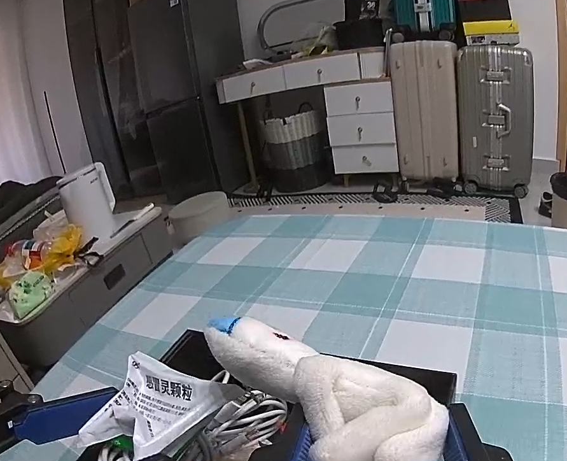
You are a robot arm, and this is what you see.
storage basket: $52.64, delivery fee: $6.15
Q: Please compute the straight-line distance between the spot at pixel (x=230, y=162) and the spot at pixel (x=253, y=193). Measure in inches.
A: roughly 9.9 inches
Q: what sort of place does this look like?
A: a cluttered room in a home
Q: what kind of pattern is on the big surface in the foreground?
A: it has a blue-green and white check pattern.
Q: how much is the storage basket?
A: $52.64
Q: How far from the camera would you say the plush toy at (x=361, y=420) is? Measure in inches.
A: roughly 3.6 inches
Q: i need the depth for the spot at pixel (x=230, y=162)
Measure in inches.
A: roughly 94.7 inches
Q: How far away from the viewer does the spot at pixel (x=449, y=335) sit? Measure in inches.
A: roughly 11.6 inches
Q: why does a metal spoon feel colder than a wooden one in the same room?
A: metal conducts heat away from your hand faster than wood does.
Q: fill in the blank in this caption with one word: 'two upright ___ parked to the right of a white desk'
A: suitcases
